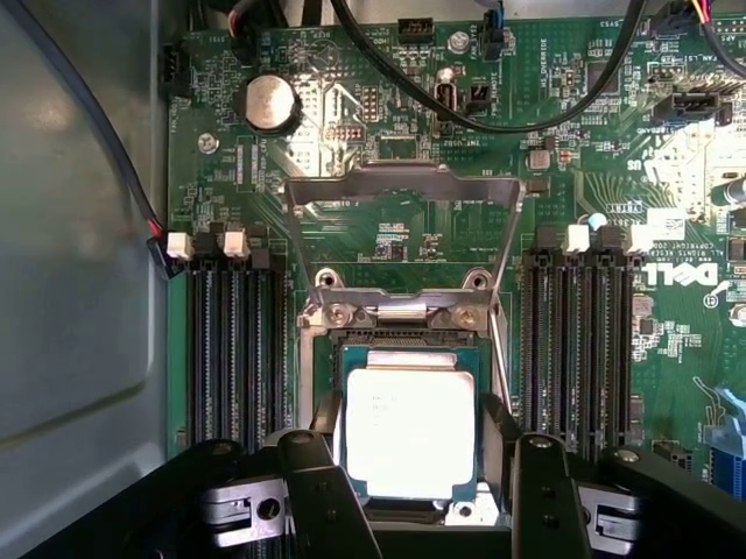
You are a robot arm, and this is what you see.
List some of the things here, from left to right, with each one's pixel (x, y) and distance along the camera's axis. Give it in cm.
- black cable: [106, 134]; 14.2 cm
- black memory slot: [203, 296]; 17.2 cm
- black memory slot: [253, 438]; 17.3 cm
- black memory slot: [266, 359]; 17.2 cm
- black memory slot: [279, 400]; 17.3 cm
- metal CPU socket bracket: [474, 305]; 16.4 cm
- black memory slot: [528, 303]; 16.5 cm
- black memory slot: [558, 303]; 16.4 cm
- black memory slot: [576, 271]; 16.2 cm
- black memory slot: [585, 402]; 16.3 cm
- black memory slot: [602, 330]; 16.3 cm
- green motherboard: [669, 129]; 16.3 cm
- black cable: [711, 37]; 14.7 cm

